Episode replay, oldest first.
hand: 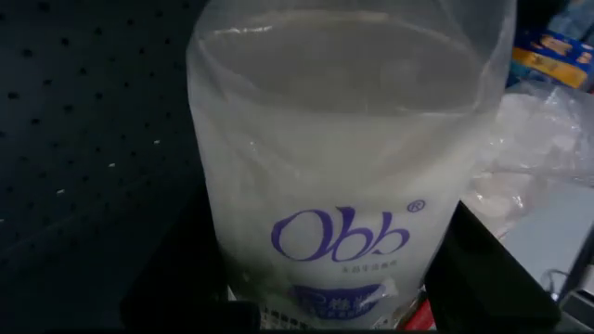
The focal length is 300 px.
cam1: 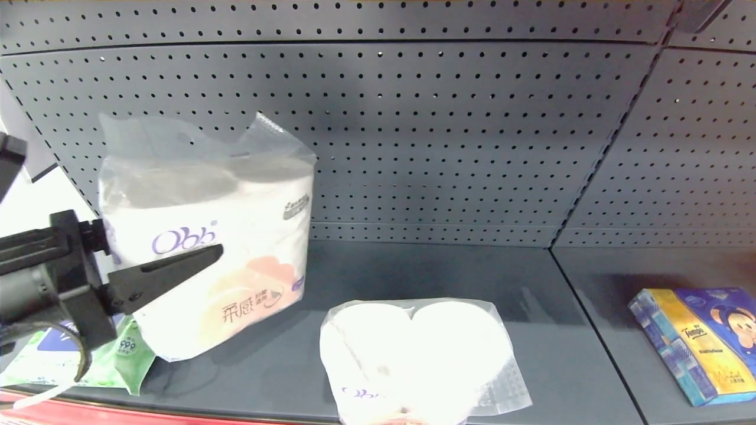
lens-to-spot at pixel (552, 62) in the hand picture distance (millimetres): 540
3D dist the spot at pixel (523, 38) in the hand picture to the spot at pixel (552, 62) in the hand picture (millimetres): 86
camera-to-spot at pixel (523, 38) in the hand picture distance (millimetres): 593
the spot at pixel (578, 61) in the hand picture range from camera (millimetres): 546
